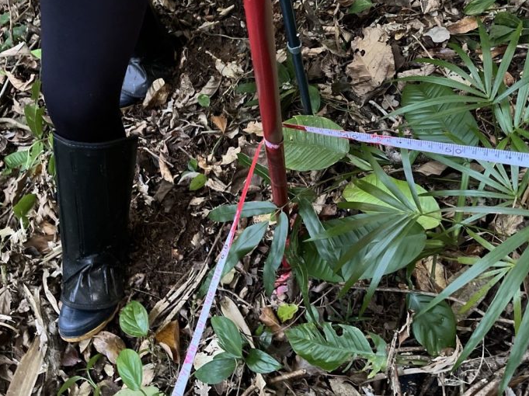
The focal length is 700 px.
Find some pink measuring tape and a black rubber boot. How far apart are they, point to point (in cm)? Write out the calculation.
Pink measuring tape: pixel (212, 286), depth ≈ 104.8 cm
Black rubber boot: pixel (93, 231), depth ≈ 131.6 cm
Offset across the image ≈ 26.0 cm
Depth offset = 131.6 - 104.8 = 26.8 cm
Straight-line distance = √(offset across the image² + depth offset²) = √(26.0² + 26.8²) = 37.3 cm
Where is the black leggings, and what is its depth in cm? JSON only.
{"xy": [91, 26], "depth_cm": 111.2}
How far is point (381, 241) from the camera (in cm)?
104.4
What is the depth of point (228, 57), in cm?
169.3
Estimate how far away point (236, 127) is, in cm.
156.0
